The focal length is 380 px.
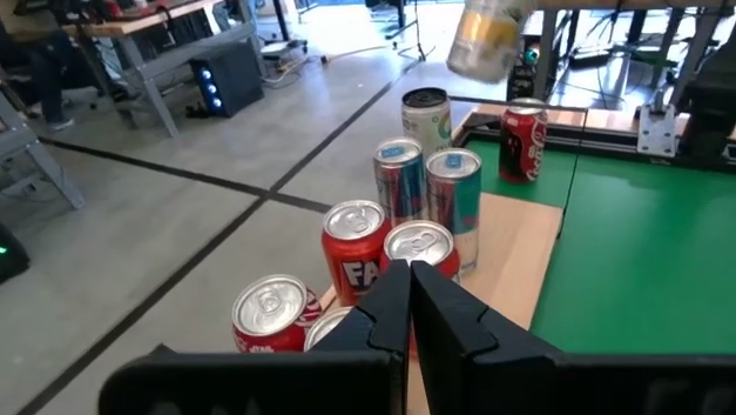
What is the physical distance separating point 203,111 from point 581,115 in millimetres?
2986

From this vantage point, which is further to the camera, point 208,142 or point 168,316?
point 208,142

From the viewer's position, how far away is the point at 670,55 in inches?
107.96

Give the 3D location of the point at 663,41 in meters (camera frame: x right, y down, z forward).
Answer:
(2.119, -1.185, 2.661)

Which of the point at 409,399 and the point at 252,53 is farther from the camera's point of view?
the point at 252,53

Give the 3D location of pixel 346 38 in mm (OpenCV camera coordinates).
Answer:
(-226, -1824, 4101)

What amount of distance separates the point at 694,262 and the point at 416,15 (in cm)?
405.4

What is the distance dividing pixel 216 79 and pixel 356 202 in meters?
2.863

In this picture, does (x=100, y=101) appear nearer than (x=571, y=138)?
No

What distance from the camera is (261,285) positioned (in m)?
0.283

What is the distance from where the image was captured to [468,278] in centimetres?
42.3

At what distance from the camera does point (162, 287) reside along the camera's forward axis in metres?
1.616

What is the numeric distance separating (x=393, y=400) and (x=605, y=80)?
130.78 inches

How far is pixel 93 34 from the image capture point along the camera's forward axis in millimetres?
2356

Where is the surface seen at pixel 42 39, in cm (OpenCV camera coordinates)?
(-253.9, -131.1, 298.4)

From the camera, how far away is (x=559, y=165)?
65.0 centimetres

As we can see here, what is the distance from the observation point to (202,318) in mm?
1448

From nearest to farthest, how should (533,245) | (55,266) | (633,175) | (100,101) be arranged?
(533,245) < (633,175) < (55,266) < (100,101)

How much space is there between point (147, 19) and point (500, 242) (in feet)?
8.862

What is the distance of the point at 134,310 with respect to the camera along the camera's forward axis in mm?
1529

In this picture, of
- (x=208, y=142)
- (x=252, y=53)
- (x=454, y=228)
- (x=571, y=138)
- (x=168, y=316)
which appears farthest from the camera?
(x=252, y=53)

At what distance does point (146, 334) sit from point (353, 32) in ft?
12.350

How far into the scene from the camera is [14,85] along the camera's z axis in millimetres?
3149
